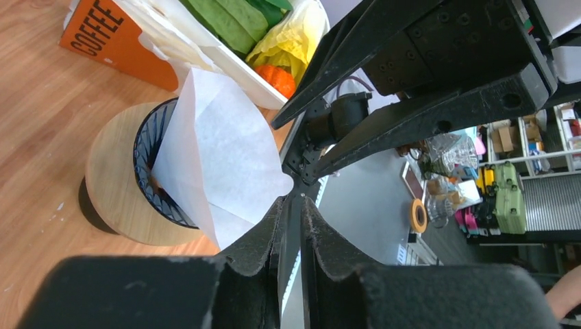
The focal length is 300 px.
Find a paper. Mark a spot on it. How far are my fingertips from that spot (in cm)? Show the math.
Where the fingertips would meet: at (293, 202), depth: about 14.9 cm
Paper: at (220, 176), depth: about 19.3 cm
Ahead = object depth - fingertip depth = 19.3 - 14.9 = 4.4 cm
Right of the fingertips: about -4.7 cm
Down from the fingertips: about -1.1 cm
Distance = sqrt(ahead^2 + right^2 + down^2) = sqrt(4.4^2 + (-4.7)^2 + (-1.1)^2) = 6.5 cm
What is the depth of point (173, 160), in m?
0.184
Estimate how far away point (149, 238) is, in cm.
22.2
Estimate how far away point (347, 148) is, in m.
0.182
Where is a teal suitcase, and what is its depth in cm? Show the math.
Location: (511, 212)
Opposite edges: (508, 188), (512, 233)
Size in pixels = sqrt((512 - 508)^2 + (233 - 188)^2) = 45 px
Physical size: about 55.4 cm
Distance = focal length * physical size / size in pixels = 300 * 55.4 / 45 = 369.3 cm
